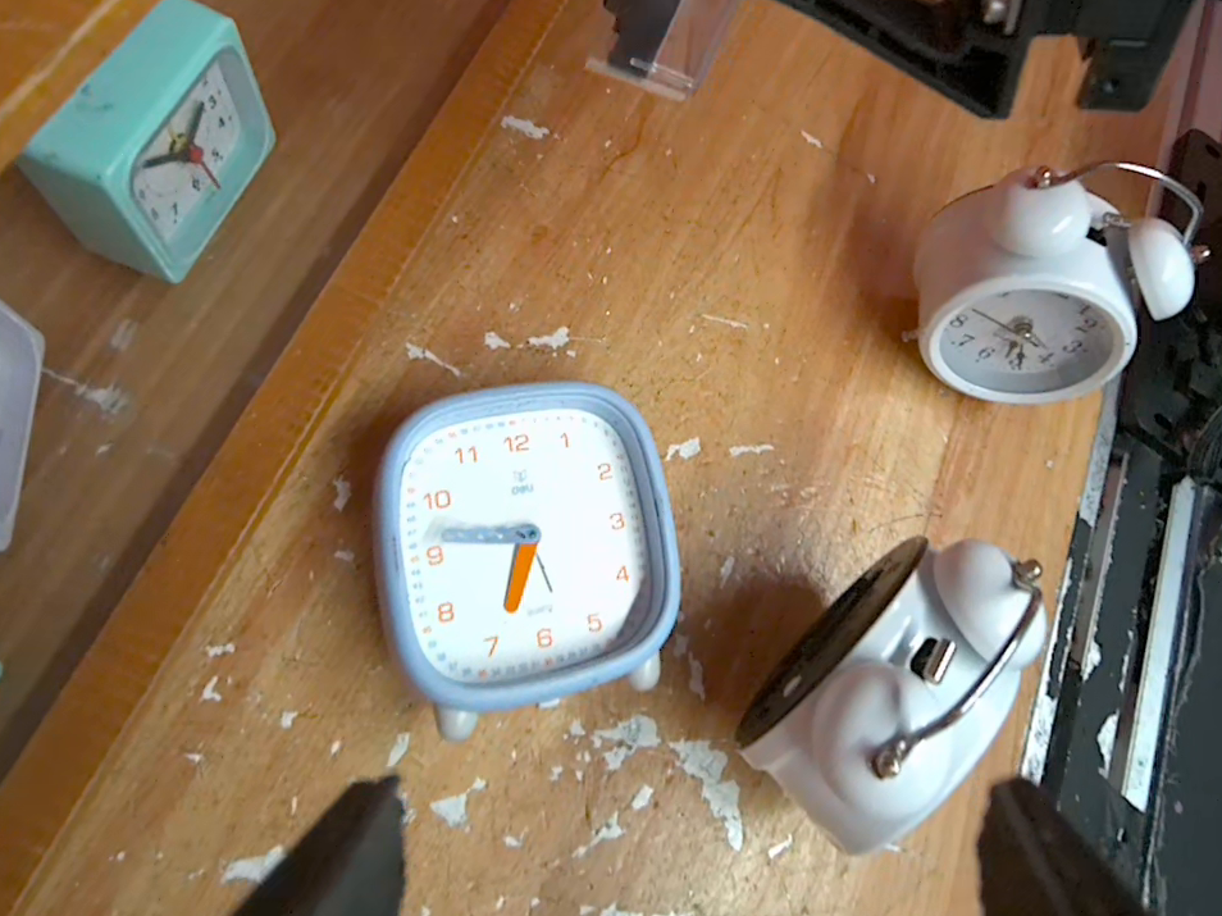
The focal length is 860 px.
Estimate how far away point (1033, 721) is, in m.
0.341
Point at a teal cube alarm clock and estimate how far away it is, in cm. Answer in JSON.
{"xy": [159, 139], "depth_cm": 23.3}
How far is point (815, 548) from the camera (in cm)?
33.5
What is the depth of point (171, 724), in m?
0.249
